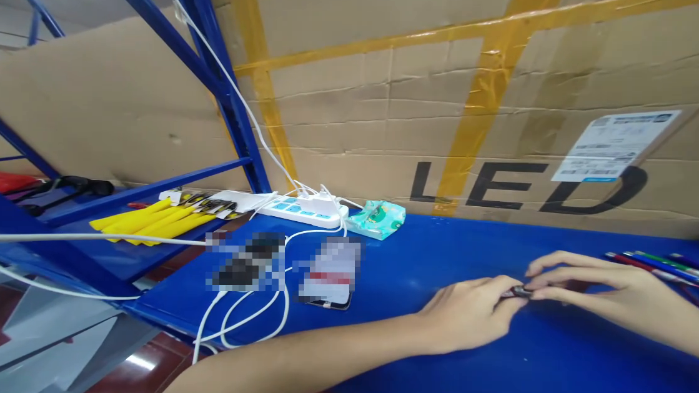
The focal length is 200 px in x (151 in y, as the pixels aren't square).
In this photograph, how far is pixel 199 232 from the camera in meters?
0.413

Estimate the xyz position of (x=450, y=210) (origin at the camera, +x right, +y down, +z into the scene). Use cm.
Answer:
(22.5, 4.4, 47.3)

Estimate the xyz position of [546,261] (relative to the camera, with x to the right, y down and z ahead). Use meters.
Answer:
(0.214, 0.095, 0.237)

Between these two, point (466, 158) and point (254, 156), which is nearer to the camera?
point (466, 158)

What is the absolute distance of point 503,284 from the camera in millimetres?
226

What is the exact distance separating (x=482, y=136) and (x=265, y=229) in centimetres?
49.2

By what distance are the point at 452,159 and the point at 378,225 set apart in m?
0.219

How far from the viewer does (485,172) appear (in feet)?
1.344

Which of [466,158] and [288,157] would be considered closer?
[466,158]

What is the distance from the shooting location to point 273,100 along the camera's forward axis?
396 millimetres

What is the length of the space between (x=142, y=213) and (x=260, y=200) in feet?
0.844

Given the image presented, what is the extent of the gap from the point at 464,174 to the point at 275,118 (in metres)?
0.412

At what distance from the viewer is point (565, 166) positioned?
0.372m

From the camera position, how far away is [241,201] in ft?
1.625

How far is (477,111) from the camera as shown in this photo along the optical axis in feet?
1.153

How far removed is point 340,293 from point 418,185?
0.328m

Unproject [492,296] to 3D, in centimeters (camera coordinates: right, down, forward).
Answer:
(14.5, 13.6, 21.2)

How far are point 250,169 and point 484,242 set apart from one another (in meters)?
0.595

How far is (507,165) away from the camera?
0.393m

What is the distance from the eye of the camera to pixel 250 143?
0.450 meters

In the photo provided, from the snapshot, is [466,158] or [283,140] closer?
[466,158]
